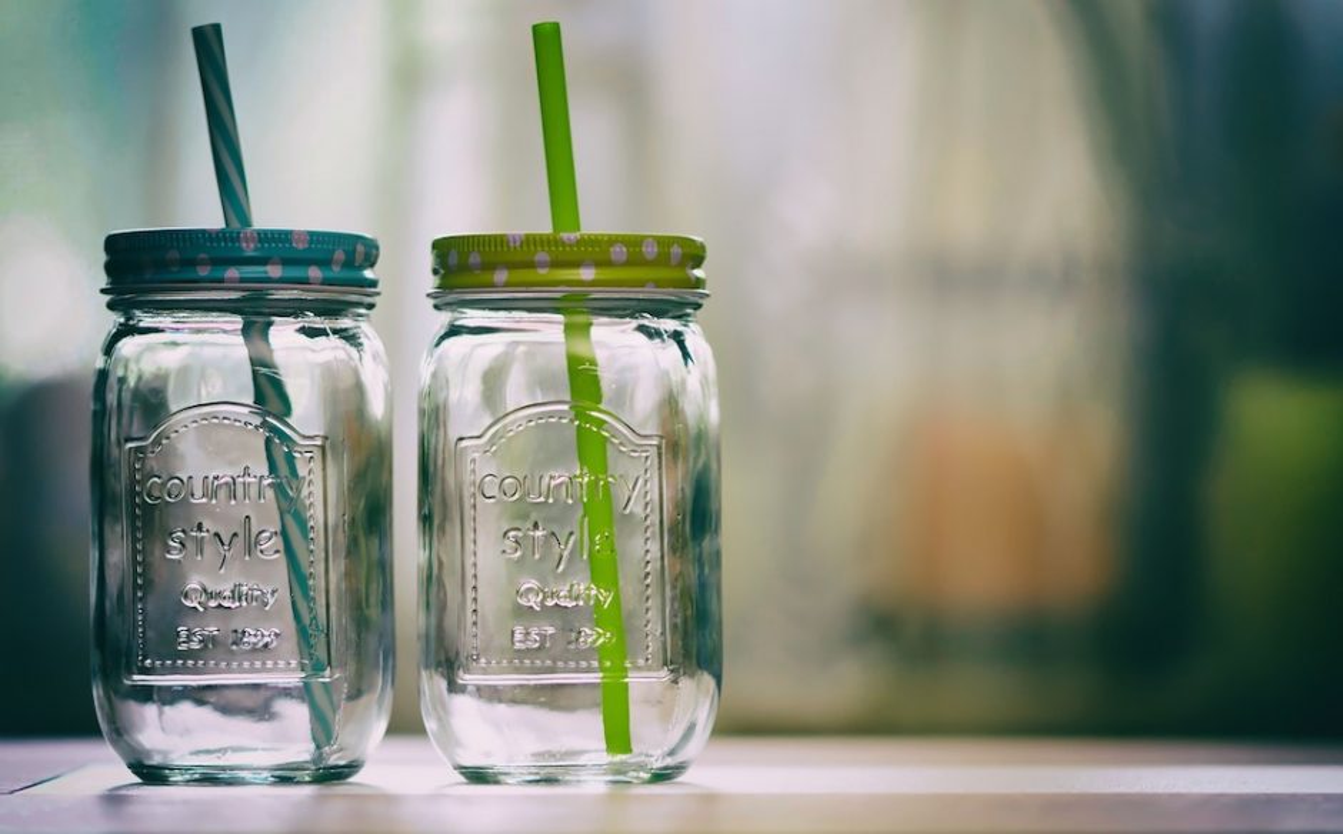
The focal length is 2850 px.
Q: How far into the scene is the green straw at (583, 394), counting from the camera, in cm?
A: 73.7 cm.
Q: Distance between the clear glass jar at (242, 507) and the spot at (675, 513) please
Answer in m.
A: 0.112 m.
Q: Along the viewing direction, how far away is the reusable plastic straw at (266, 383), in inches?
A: 29.0 in.
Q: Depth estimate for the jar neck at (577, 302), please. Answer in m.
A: 0.738 m.
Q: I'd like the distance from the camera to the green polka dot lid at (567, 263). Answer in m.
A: 0.722 m.
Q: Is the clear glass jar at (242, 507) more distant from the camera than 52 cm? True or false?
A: True.
